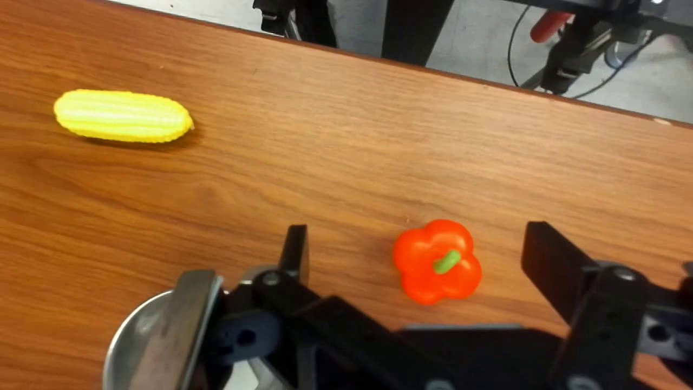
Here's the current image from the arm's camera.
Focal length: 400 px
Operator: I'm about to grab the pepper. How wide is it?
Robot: 0.05m
